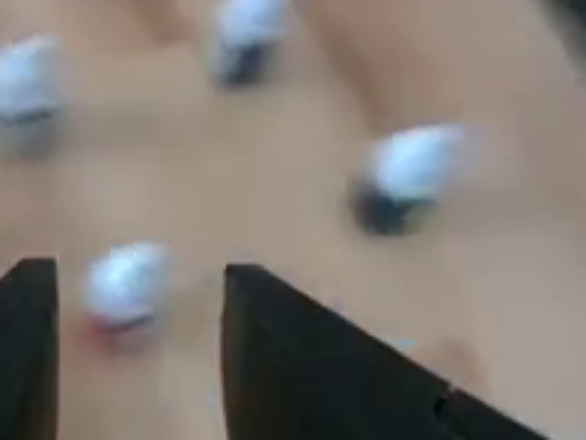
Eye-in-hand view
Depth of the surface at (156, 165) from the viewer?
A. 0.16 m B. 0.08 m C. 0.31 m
C.
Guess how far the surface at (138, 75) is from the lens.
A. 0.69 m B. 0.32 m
B.
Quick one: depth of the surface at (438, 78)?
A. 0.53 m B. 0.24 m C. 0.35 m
C.
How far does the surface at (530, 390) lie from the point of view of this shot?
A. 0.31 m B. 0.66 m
A.
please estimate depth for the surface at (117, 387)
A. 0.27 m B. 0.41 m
A.
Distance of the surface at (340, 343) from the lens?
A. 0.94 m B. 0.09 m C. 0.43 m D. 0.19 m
B.
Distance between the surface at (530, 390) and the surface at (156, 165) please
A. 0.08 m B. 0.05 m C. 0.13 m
C.
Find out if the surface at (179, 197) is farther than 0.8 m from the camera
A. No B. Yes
A.
